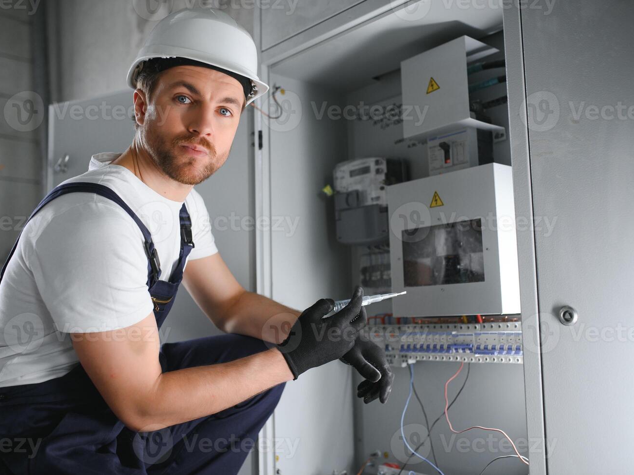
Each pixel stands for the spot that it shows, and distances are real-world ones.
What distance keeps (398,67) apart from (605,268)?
1.35 metres

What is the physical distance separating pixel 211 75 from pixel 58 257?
2.12 ft

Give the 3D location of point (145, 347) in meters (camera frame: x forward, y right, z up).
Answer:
(1.23, -0.38, -0.24)

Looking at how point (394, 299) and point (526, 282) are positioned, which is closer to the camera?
point (526, 282)

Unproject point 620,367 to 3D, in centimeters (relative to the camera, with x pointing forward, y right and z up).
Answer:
(124, 67, -29)

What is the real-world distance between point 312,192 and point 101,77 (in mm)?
1755

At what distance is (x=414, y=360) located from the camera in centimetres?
212

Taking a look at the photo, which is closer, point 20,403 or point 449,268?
point 20,403

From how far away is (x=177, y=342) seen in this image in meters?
1.85

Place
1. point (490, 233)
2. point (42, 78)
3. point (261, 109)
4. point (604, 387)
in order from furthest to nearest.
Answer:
point (42, 78) > point (261, 109) > point (490, 233) > point (604, 387)

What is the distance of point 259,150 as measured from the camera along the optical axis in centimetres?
219

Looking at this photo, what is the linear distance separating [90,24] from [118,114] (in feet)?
4.77

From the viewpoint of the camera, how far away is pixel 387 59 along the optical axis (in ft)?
7.27

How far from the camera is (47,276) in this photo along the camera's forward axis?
4.03ft

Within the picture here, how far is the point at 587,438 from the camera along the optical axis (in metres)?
1.26

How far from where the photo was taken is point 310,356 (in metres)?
1.38

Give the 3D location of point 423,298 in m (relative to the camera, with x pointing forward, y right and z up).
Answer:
(1.97, 0.37, -0.21)

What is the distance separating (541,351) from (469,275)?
535 mm

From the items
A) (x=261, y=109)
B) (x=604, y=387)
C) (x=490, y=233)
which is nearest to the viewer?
(x=604, y=387)

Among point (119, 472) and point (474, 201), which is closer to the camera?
point (119, 472)

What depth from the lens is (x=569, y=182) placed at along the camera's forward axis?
52.6 inches

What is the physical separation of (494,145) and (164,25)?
1224 mm

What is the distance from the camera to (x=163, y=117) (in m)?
1.50
